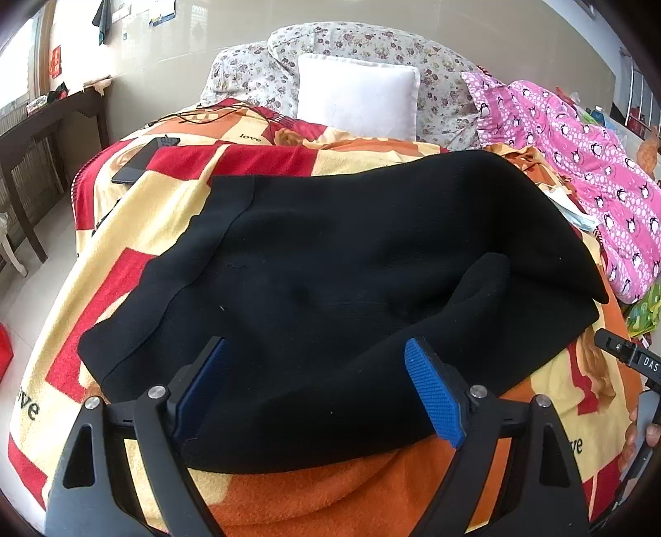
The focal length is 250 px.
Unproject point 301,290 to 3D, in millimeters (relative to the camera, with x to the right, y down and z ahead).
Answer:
(-11, 14, 178)

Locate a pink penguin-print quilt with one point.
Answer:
[595,166]

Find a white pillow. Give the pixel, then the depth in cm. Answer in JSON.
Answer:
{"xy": [358, 96], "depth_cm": 61.5}

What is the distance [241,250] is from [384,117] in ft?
2.154

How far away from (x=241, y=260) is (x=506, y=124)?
1.074m

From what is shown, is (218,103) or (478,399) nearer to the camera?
(478,399)

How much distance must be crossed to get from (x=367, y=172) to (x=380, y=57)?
79.0 centimetres

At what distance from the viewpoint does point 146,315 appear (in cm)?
13.6

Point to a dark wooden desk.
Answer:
(36, 128)

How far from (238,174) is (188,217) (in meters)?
0.073

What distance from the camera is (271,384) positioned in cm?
12.4

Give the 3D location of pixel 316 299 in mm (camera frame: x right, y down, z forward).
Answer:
(-1, 20, 172)

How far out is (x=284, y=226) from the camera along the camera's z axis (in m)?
0.218

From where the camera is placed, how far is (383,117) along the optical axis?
0.629 meters

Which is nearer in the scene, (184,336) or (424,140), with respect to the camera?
(184,336)

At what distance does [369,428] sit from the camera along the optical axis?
10.2 centimetres

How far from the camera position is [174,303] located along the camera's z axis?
147mm

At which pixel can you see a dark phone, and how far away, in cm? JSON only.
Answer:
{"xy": [135, 162], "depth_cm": 36.0}

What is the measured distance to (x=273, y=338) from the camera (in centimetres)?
14.1

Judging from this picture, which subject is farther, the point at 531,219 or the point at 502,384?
the point at 531,219

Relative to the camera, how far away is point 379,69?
60.8 cm
